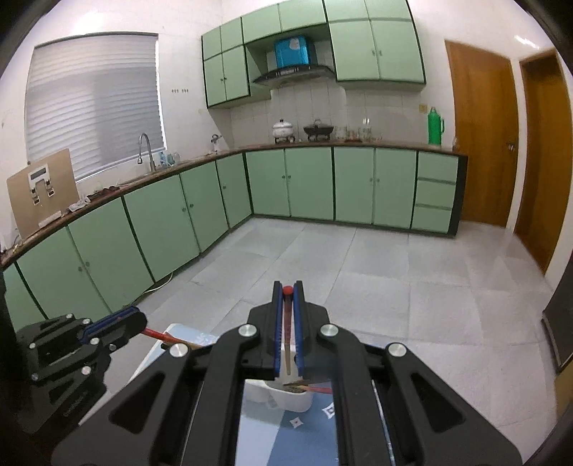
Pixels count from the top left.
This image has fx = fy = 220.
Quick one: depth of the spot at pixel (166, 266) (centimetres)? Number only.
146.8
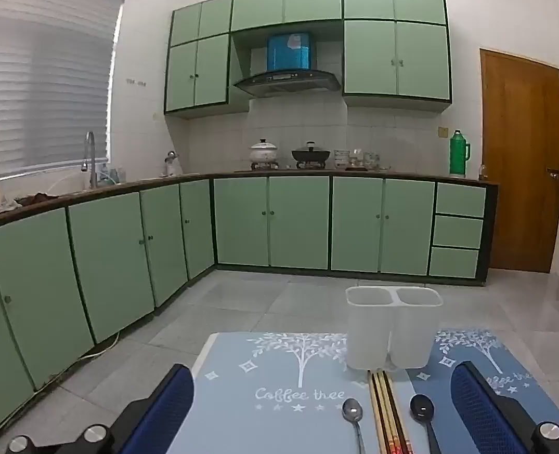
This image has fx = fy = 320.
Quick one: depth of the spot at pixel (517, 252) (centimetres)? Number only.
230.2
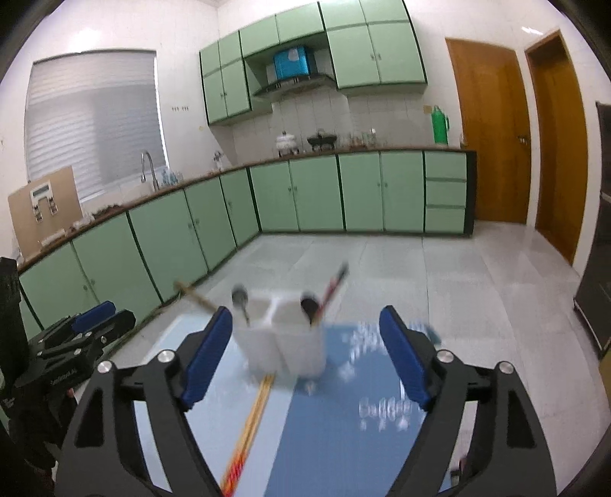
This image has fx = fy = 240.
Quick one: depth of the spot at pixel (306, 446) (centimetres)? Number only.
22.8
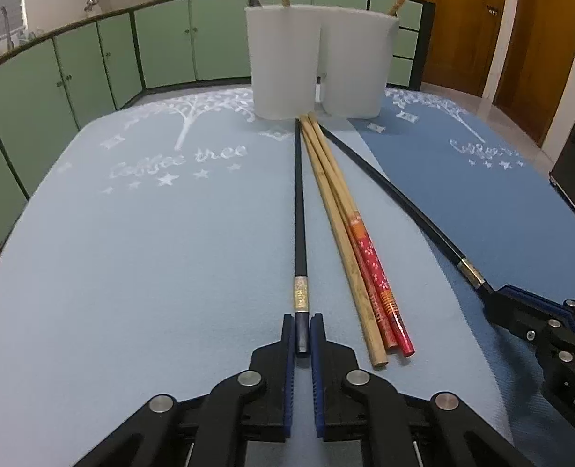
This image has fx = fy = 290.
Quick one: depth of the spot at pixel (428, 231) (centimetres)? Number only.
17.2
